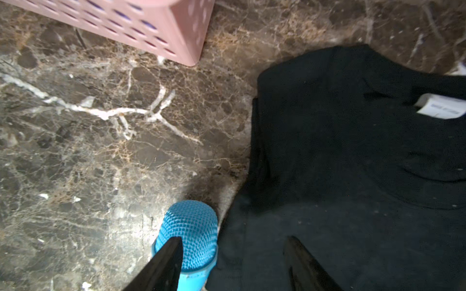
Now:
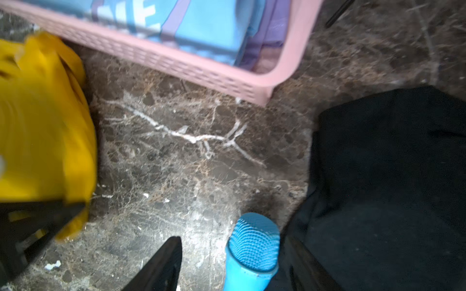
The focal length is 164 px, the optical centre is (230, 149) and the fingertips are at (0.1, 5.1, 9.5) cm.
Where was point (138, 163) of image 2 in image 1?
[24, 153]
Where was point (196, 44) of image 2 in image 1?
out of view
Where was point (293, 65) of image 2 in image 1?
out of view
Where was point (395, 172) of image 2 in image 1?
[333, 138]
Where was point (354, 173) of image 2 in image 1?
[294, 142]
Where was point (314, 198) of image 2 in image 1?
[255, 174]
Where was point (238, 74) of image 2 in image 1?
out of view
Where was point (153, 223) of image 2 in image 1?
[60, 231]
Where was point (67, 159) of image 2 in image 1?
out of view
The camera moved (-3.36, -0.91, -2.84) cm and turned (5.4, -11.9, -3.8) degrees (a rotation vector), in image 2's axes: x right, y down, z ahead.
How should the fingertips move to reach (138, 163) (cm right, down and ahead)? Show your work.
In image 1: (24, 153)
Lens distortion: small
Corrected for the turn = (24, 153) rotated by (-5.4, 11.9, 3.8) degrees = (94, 156)
Disparity in x = 94 - 138 = -44 px
Pixels from centre = 94 - 230 = -136 px
Depth = (focal length × move right - pixels from centre × move ahead) / disparity = (164 × (-3.36) - (-136) × (-2.84)) / (-44) = (-551.04 - 386.24) / (-44) = -937.28 / (-44) = 21.3 cm
Right of the camera ≈ -12.1 cm
Down from the camera ≈ 1.7 cm
From the fingertips = (right, down, depth) - fingertips = (-12.1, 1.7, 21.3) - (0.1, 5.1, 9.5) = (-12.2, -3.4, 11.8) cm
Between the fingers? no
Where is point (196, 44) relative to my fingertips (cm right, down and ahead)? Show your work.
In image 1: out of view, so can't triangulate
Estimated depth ≈ 13.2 cm
Right of the camera ≈ -2.7 cm
Down from the camera ≈ -7.9 cm
From the fingertips = (right, down, depth) - fingertips = (-2.7, -7.9, 13.2) - (0.1, 5.1, 9.5) = (-2.8, -13.0, 3.7) cm
Between the fingers? no
